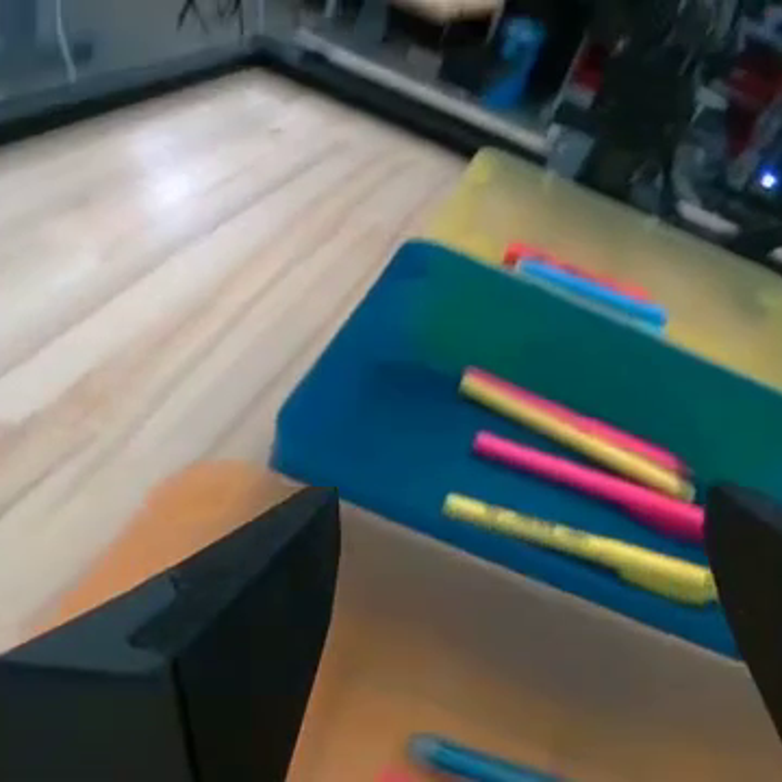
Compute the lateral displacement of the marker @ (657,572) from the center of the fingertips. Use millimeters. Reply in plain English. The horizontal offset in the image from the tool tip to the marker @ (657,572) is 78mm to the right.
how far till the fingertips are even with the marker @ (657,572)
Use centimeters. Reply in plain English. Projected onto the approach axis, the distance from the fingertips to the marker @ (657,572) comes to 18cm.
